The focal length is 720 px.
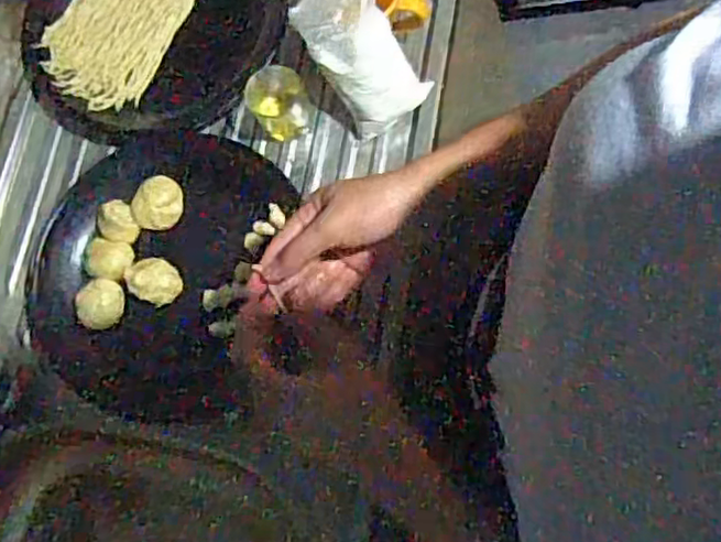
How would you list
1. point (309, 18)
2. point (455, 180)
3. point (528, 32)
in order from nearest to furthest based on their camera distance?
point (455, 180) < point (309, 18) < point (528, 32)

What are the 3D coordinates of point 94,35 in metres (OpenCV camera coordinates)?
(-0.264, -0.233, 0.692)

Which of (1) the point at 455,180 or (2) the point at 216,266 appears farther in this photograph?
(2) the point at 216,266

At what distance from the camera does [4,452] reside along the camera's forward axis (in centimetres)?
62.9

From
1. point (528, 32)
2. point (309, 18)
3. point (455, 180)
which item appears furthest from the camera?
point (528, 32)

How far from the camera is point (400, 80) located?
62.5cm

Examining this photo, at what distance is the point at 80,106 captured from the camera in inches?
26.72

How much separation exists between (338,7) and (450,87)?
0.160m

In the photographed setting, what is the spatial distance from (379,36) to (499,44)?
143 mm

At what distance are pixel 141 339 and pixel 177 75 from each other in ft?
0.847

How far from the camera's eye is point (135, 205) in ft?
2.127

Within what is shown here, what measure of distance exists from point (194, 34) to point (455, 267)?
1.333ft

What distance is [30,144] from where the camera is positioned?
67.7 cm

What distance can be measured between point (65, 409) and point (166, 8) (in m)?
0.389

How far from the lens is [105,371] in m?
0.634

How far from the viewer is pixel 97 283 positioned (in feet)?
2.061

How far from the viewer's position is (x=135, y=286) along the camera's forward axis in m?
0.633

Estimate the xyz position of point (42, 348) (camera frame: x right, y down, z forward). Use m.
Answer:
(-0.275, 0.065, 0.630)

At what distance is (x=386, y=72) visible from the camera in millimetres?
617

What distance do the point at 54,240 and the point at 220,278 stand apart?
153 millimetres

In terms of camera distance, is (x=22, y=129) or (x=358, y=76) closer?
(x=358, y=76)

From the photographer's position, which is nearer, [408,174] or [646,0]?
[408,174]

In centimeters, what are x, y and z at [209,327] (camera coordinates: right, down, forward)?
(-13.1, 4.8, 63.1)
